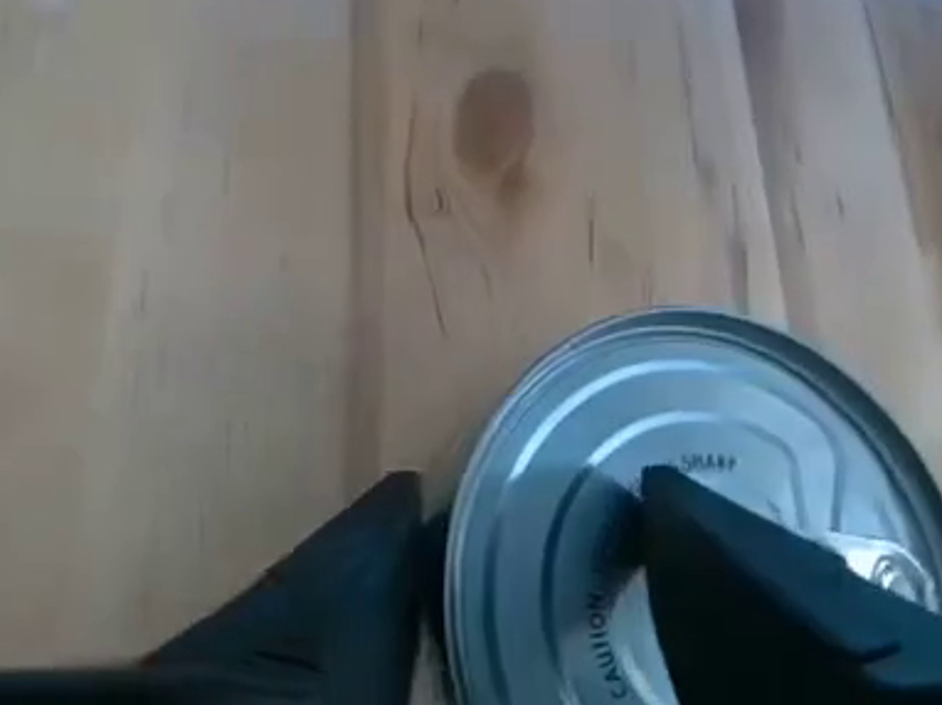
the can @ (x=679, y=388) side-to-side offset: 2 cm to the right.
the can @ (x=679, y=388) distance from lens: 11 cm.
